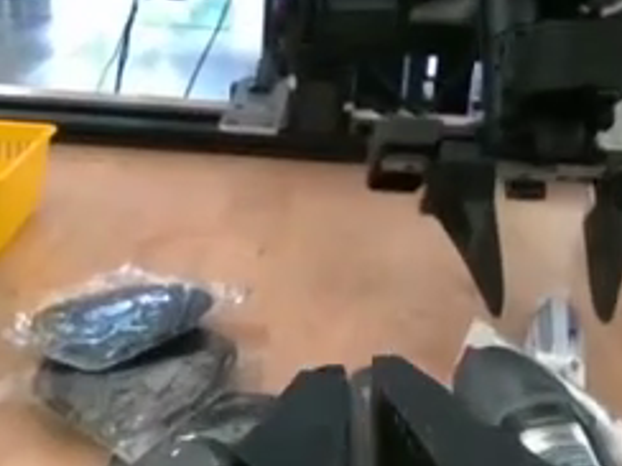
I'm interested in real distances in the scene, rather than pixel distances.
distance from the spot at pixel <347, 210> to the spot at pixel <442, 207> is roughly 156 millimetres
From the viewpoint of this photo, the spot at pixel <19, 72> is 3266 millimetres away.
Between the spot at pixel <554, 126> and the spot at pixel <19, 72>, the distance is 3186 millimetres.
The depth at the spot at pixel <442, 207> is 424 millimetres.
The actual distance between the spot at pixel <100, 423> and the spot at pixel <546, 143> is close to 249 millimetres.
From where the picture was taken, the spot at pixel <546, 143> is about 413 millimetres away.
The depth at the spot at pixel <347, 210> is 575 millimetres.
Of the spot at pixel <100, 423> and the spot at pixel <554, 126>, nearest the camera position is the spot at pixel <100, 423>.
